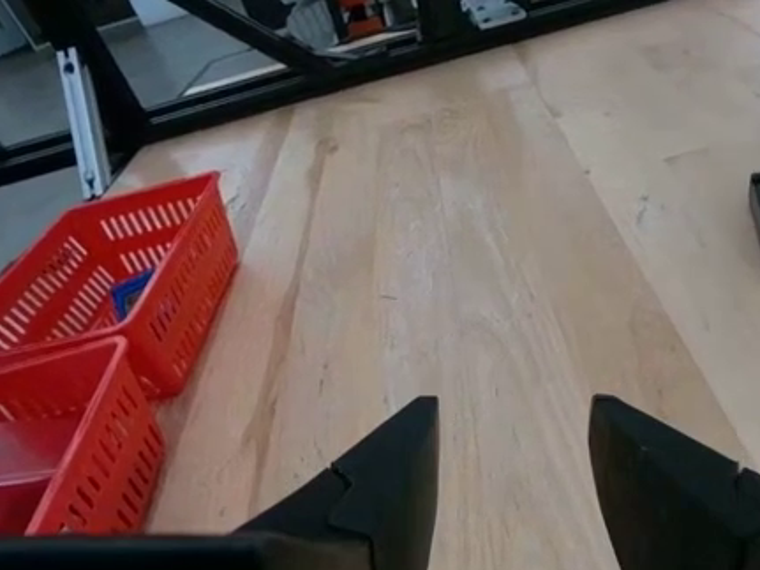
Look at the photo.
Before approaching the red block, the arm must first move 18.2 centimeters left and 6.7 centimeters down.
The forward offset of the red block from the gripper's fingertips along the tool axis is 8.5 centimeters.
